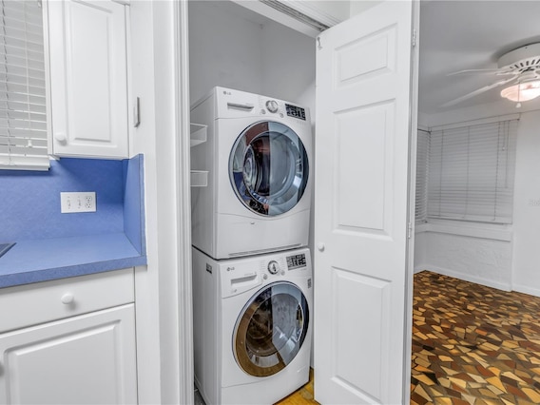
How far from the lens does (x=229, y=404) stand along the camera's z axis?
1.34 m

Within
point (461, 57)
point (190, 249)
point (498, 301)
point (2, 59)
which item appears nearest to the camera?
point (190, 249)

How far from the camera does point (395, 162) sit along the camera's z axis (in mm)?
1171

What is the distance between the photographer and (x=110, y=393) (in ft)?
3.48

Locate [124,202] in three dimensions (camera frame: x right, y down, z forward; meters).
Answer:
(-0.92, 0.00, 1.59)

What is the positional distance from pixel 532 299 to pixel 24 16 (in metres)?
4.86

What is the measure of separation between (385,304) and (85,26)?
76.9 inches

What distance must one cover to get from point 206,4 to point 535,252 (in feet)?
13.2

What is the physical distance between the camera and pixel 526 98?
225 centimetres

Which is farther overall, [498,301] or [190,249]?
[498,301]

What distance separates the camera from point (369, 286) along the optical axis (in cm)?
128

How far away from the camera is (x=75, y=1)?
120 cm

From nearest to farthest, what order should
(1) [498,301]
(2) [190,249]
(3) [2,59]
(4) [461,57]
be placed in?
(2) [190,249], (3) [2,59], (4) [461,57], (1) [498,301]

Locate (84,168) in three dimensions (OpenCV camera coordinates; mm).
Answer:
(-1106, -200, 1493)

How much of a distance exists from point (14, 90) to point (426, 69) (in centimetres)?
316

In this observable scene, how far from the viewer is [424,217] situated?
13.2 feet

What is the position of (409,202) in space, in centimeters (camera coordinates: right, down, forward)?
(60, 0, 116)

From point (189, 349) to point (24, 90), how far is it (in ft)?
5.17

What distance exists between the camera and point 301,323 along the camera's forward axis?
5.21 ft

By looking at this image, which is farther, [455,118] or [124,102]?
[455,118]

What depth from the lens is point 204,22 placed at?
79.8 inches

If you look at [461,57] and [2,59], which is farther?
[461,57]

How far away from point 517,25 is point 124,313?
9.62 ft
